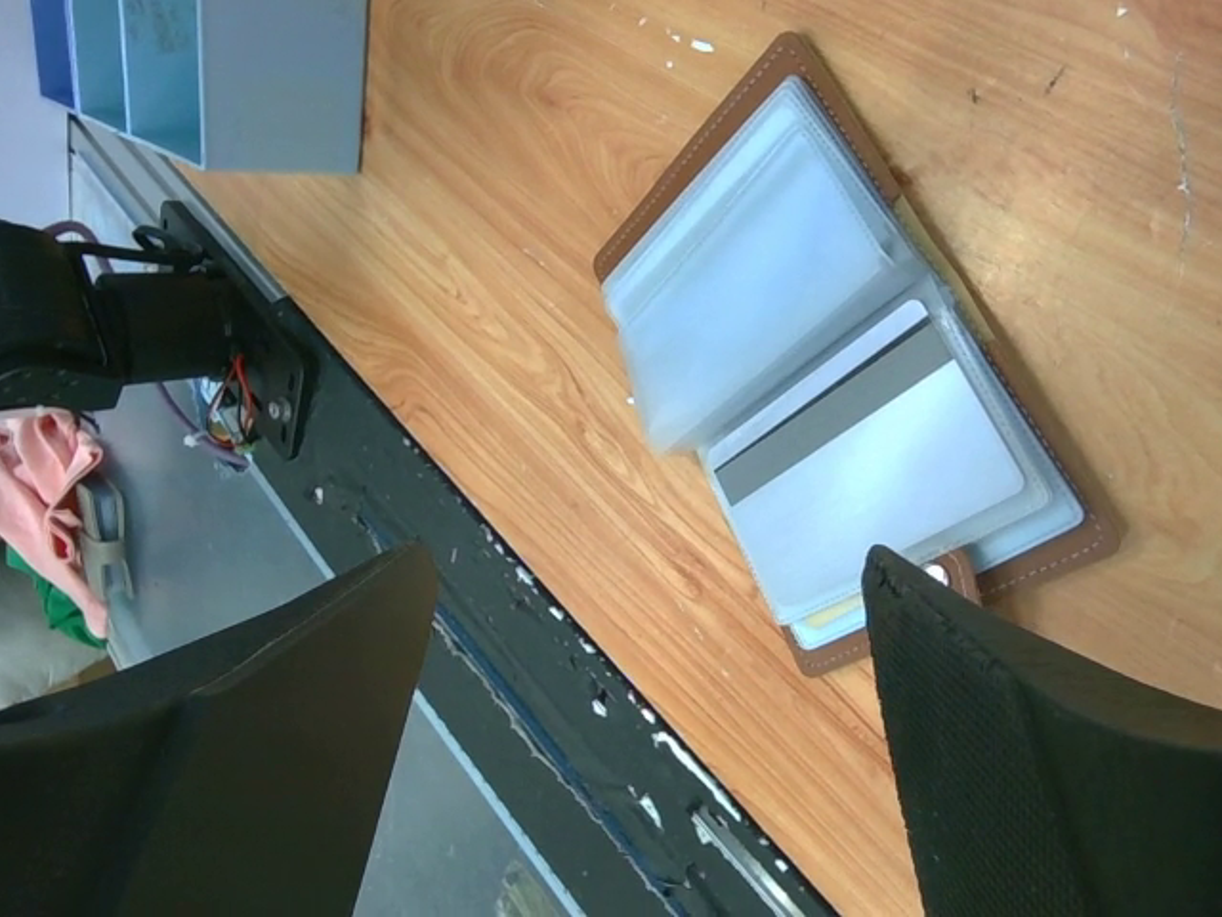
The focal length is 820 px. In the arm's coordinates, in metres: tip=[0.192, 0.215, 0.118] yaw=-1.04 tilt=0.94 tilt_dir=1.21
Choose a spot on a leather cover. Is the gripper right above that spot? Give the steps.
Leather cover: pixel (1081, 545)
Where the gripper would land: (879, 478)
Offset right in the picture: about 0.049 m
Offset up in the picture: about -0.011 m
Picture right, in the arm's axes = (cos(yaw), sin(yaw)) = (cos(-1.04), sin(-1.04)) = (0.506, -0.862)
Picture up, in the arm's axes = (-sin(yaw), cos(yaw)) = (0.862, 0.506)
Move = offset right * picture right + offset up * picture up = 0.049 * (0.506, -0.862) + (-0.011) * (0.862, 0.506) = (0.015, -0.048) m
Goal = tip + move = (0.192, 0.215) + (0.015, -0.048) = (0.207, 0.167) m
Distance to move = sqrt(0.015^2 + (-0.048)^2) = 0.050 m
Lined up (within 0.02 m)? 0.050 >= 0.02, so no
